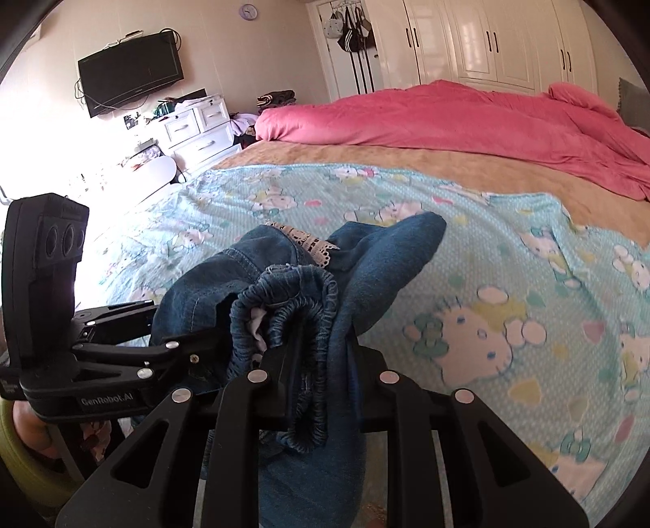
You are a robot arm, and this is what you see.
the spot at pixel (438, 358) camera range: 174 millimeters
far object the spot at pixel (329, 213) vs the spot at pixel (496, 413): The spot at pixel (329, 213)
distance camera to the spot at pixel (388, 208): 354 millimeters
